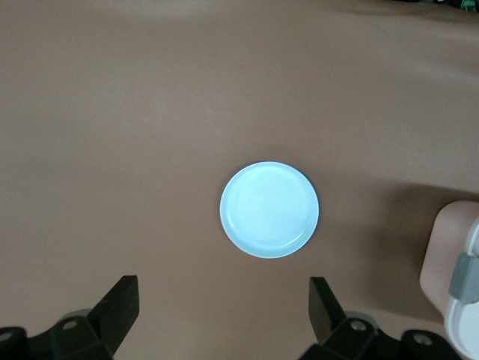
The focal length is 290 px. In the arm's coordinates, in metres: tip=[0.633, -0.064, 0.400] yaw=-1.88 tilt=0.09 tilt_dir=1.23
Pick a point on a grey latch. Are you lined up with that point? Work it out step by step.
Grey latch: pixel (465, 283)
Spot straight below the gripper: (256, 197)
Error right in the image: about 0.291 m
Error up in the image: about -0.100 m
Image right, in the arm's axes = (cos(yaw), sin(yaw)) = (cos(-1.88), sin(-1.88)) = (-0.304, -0.953)
Image up, in the arm's axes = (-sin(yaw), cos(yaw)) = (0.953, -0.304)
Move = error right * image right + error up * image up = 0.291 * (-0.304, -0.953) + (-0.100) * (0.953, -0.304) = (-0.184, -0.247) m
Goal = tip + move = (0.633, -0.064) + (-0.184, -0.247) = (0.449, -0.311) m
Distance to move = sqrt((-0.184)^2 + (-0.247)^2) = 0.308 m
Lined up (within 0.02 m)? 0.308 >= 0.02, so no
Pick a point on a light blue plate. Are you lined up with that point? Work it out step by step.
Light blue plate: pixel (270, 204)
Spot straight below the gripper: (256, 197)
Error right in the image: about 0.027 m
Error up in the image: about -0.013 m
Image right, in the arm's axes = (cos(yaw), sin(yaw)) = (cos(-1.88), sin(-1.88)) = (-0.304, -0.953)
Image up, in the arm's axes = (-sin(yaw), cos(yaw)) = (0.953, -0.304)
Move = error right * image right + error up * image up = 0.027 * (-0.304, -0.953) + (-0.013) * (0.953, -0.304) = (-0.021, -0.022) m
Goal = tip + move = (0.633, -0.064) + (-0.021, -0.022) = (0.612, -0.086) m
Distance to move = sqrt((-0.021)^2 + (-0.022)^2) = 0.030 m
Lined up (within 0.02 m)? 0.030 >= 0.02, so no
